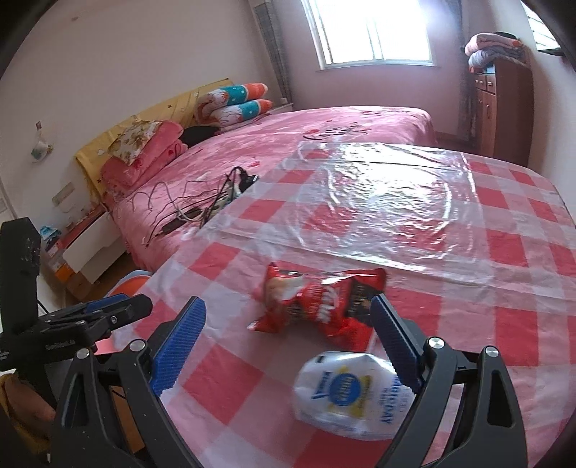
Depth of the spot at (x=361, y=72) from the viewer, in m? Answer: 1.951 m, roughly.
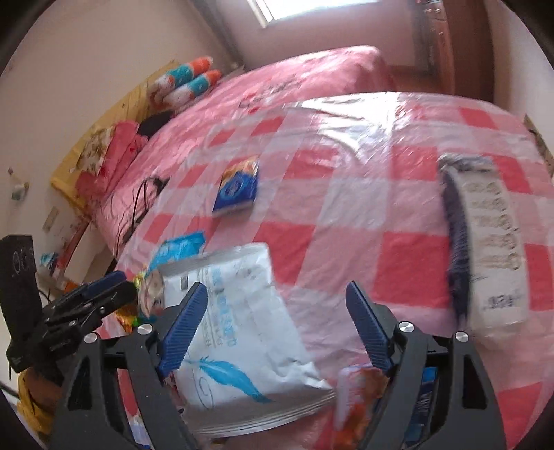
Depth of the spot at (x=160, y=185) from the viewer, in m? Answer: 0.421 m, roughly.
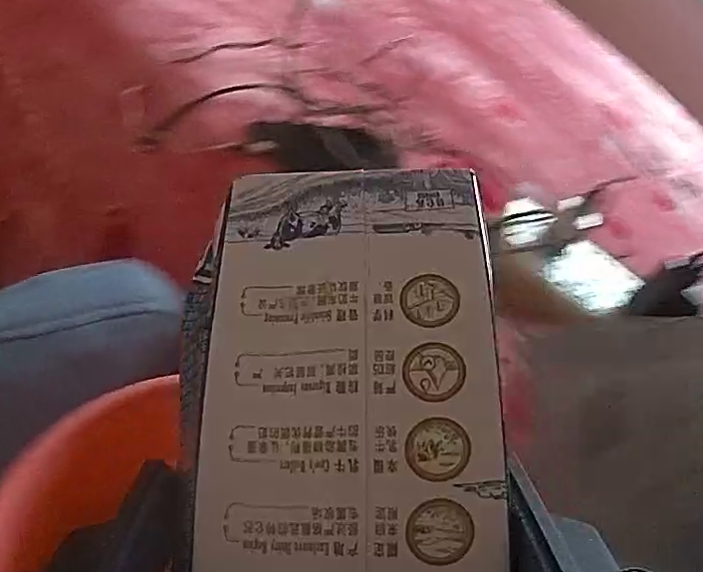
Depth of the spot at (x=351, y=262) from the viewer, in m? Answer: 0.116 m, roughly.
